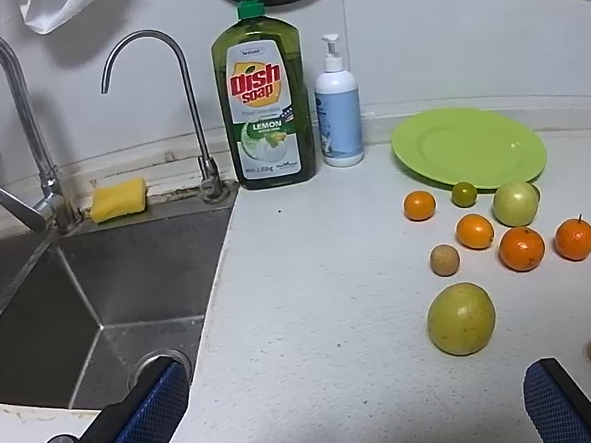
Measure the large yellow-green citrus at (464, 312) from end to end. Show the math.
Physical size: about 5.1 cm
Edges: (445, 352), (478, 286)
Size in pixels = sqrt((478 - 445)^2 + (352 - 286)^2) = 74 px
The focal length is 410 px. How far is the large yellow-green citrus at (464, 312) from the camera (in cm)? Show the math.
Depth = focal length * physical size / size in pixels = 410 * 5.1 / 74 = 28.3 cm
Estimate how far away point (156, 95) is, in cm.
55.6
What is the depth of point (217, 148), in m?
0.590
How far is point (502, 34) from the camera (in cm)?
56.5
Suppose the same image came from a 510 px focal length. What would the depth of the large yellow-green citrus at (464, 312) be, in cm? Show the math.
Depth = focal length * physical size / size in pixels = 510 * 5.1 / 74 = 35.1 cm
